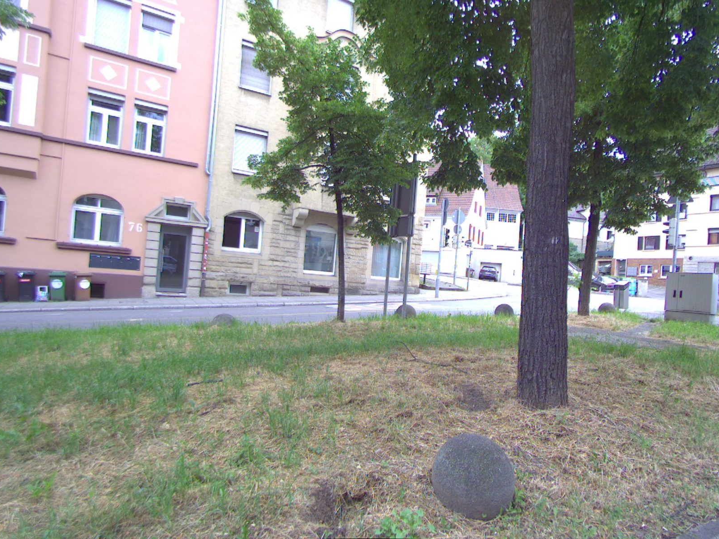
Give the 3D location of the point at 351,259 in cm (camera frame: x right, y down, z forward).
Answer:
(-37, -43, 1990)

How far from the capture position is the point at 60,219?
48.8 ft

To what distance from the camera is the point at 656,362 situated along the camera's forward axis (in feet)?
18.1

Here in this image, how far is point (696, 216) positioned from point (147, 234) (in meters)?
47.4

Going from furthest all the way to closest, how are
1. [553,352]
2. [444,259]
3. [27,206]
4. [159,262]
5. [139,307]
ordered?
1. [444,259]
2. [159,262]
3. [27,206]
4. [139,307]
5. [553,352]

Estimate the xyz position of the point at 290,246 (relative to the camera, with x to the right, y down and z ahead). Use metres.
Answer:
(-2.87, -0.90, 18.58)

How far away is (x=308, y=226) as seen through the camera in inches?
758

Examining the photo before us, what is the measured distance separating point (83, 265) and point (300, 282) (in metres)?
7.73

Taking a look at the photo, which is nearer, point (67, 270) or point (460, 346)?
point (460, 346)

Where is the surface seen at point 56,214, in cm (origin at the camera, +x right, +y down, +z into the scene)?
(-991, -174, 1481)

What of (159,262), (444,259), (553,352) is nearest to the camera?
(553,352)

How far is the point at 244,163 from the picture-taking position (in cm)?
795

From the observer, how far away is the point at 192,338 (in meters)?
6.07

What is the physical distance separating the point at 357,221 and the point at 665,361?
219 inches

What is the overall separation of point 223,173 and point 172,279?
4321 mm

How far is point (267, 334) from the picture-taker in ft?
21.9

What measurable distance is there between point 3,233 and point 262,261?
8.19m

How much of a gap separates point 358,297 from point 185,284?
653 centimetres

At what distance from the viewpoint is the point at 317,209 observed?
61.6 ft

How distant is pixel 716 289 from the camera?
11445 mm

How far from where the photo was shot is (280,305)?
47.9ft

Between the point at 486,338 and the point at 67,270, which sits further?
the point at 67,270

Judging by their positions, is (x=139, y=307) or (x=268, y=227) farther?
(x=268, y=227)
